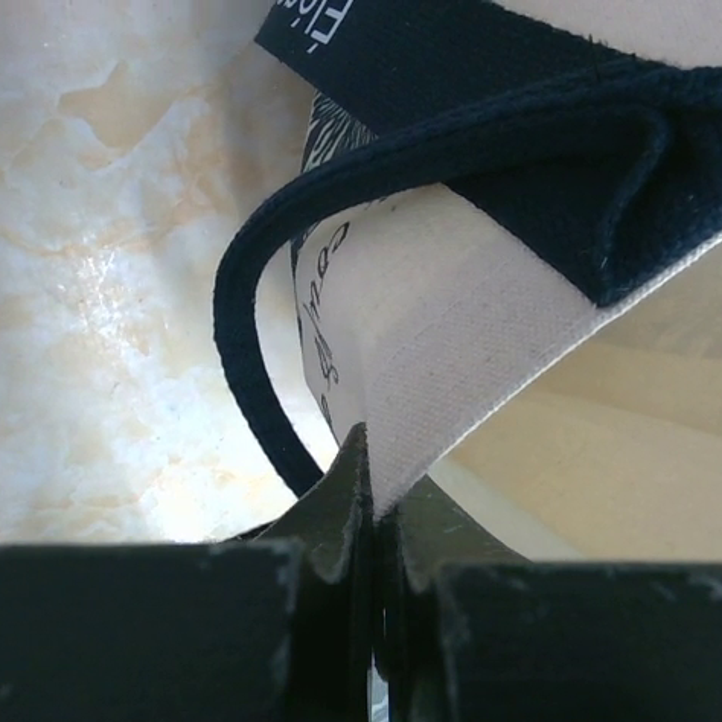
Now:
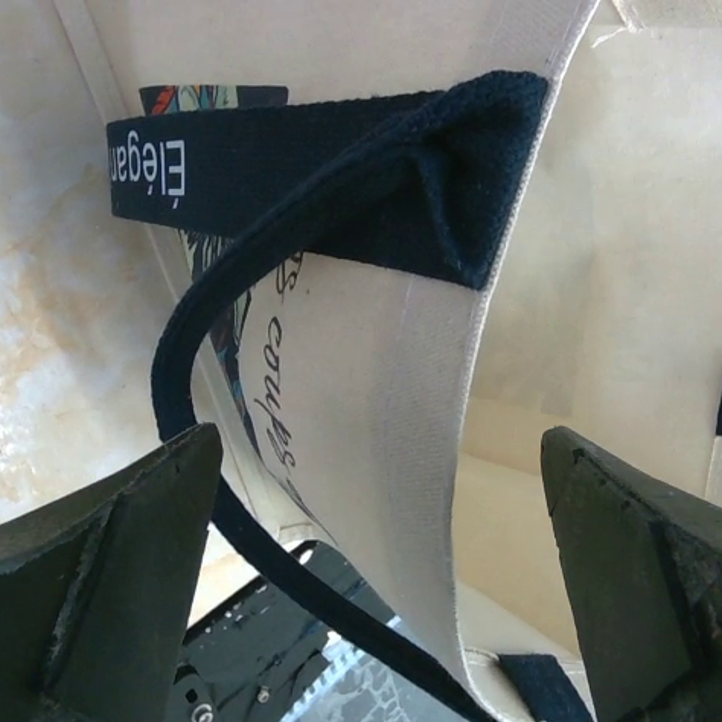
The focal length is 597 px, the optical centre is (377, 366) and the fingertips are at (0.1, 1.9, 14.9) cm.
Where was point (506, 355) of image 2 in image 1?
[673, 303]
